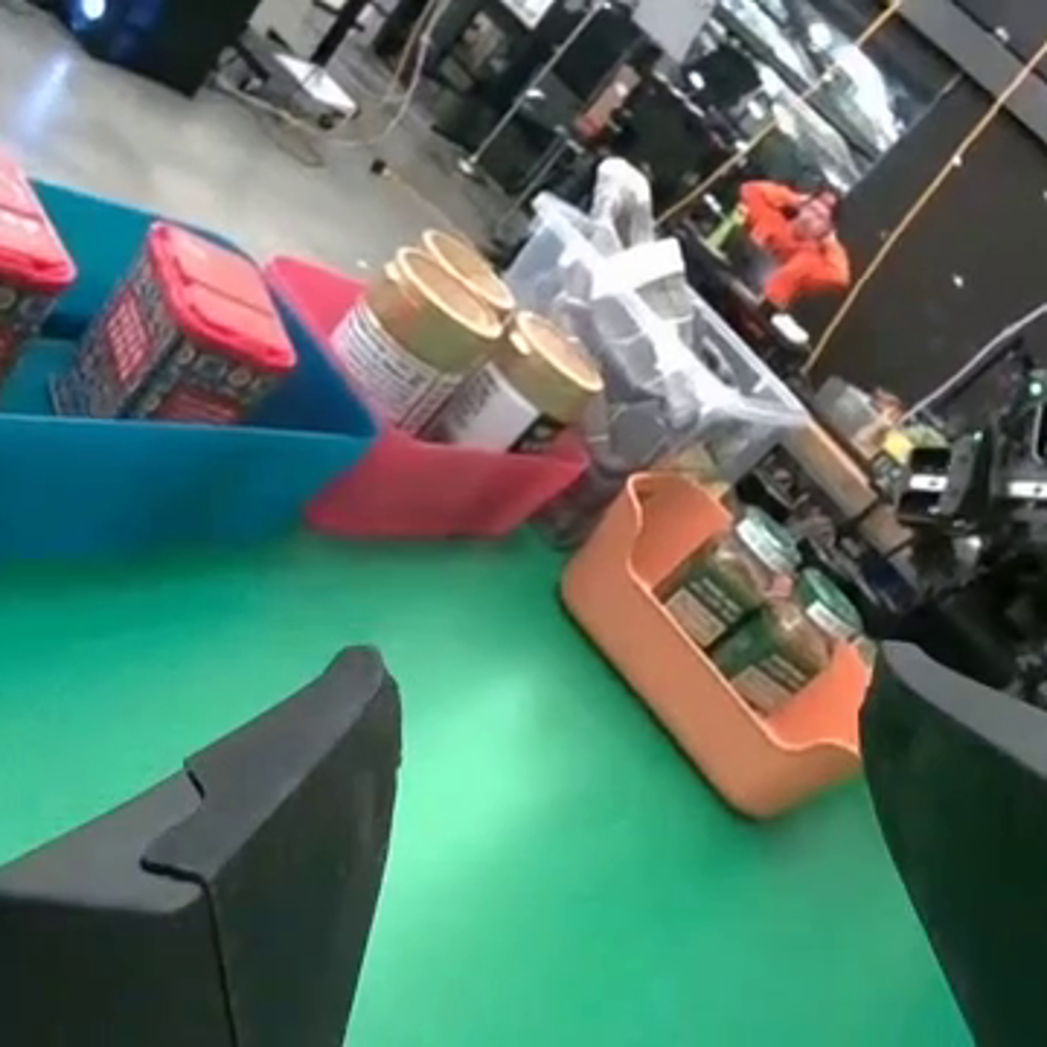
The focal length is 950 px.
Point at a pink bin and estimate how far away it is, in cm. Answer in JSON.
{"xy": [426, 490], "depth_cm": 45.3}
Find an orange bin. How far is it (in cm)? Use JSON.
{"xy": [769, 757], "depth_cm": 49.7}
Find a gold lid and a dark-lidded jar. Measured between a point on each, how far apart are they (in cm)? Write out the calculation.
Gold lid: pixel (452, 248), depth ≈ 47.9 cm
Dark-lidded jar: pixel (737, 571), depth ≈ 54.3 cm
Difference in the image plane ≈ 23.0 cm
Depth difference = 54.3 − 47.9 = 6.4 cm
Total distance = √(difference in the image plane² + depth difference²) = √(23.0² + 6.4²) = 23.9 cm
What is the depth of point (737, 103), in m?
4.690
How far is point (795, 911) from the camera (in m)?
0.493
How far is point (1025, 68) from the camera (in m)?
4.219
